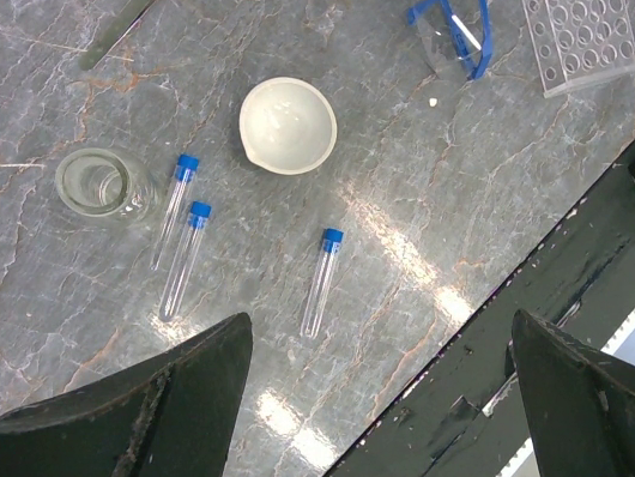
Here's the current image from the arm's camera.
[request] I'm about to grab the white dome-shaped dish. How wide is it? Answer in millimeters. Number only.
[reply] 64
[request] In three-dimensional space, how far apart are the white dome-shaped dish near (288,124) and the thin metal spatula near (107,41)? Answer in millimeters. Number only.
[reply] 127
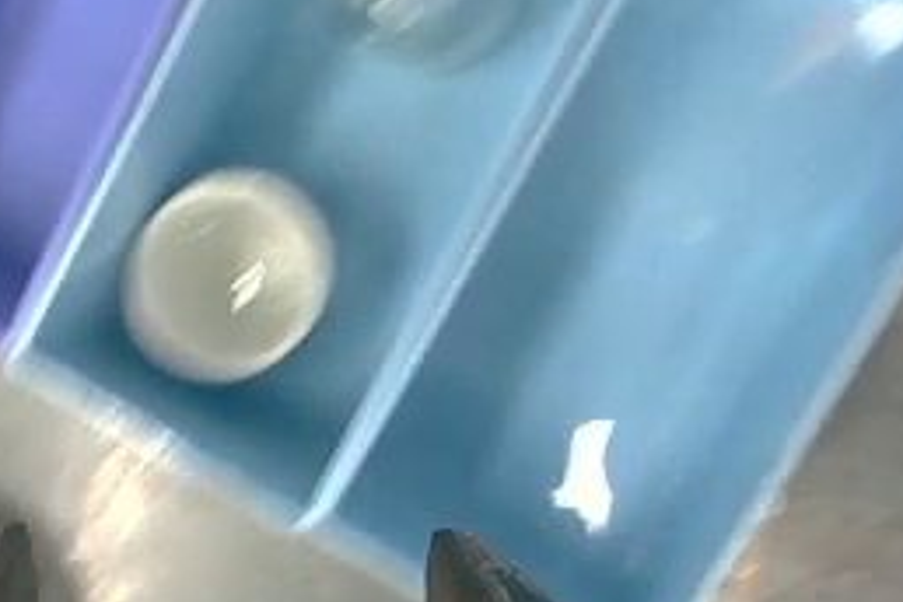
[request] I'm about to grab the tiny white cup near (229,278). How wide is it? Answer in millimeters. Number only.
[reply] 52
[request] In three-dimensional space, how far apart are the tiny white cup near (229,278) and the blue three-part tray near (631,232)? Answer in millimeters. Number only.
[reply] 98
